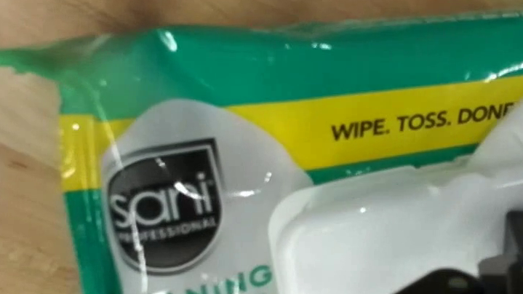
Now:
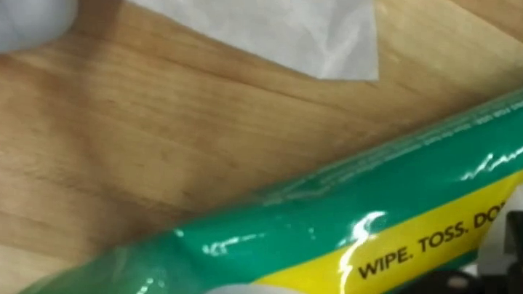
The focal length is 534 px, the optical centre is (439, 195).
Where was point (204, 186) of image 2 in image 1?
[151, 6]
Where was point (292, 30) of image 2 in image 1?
out of view
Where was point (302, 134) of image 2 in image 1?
out of view
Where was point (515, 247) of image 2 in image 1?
on the gripper
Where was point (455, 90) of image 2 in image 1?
out of view
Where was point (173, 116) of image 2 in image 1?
out of view
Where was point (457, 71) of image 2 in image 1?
out of view
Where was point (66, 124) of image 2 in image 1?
out of view
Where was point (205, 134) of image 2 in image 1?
out of view
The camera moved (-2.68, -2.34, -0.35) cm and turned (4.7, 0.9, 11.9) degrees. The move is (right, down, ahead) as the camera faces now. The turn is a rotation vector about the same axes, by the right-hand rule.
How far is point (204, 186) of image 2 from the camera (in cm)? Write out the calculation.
Same point in image 1: (151, 6)
Lens distortion: small
With the camera's turn undone = (151, 6) rotated by (-4.7, -0.9, -11.9) degrees = (118, 115)
Disparity in x = 118 - 204 = -86 px
Pixels from centre = 118 - 439 = -321 px
Depth = (focal length * move right - pixels from centre * move ahead) / disparity = (534 * (-2.68) - (-321) * (-0.35)) / (-86) = (-1431.12 - 112.35) / (-86) = -1543.47 / (-86) = 17.9 cm
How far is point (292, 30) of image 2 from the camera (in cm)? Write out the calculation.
Same point in image 1: out of view, so can't triangulate
Estimated depth: about 17.4 cm
